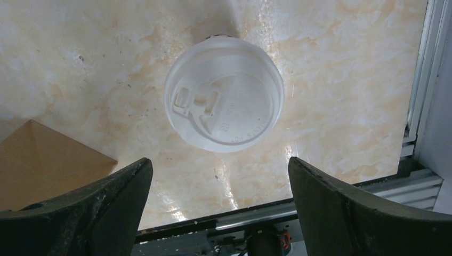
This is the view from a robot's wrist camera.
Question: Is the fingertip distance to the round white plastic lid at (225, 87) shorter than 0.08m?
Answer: yes

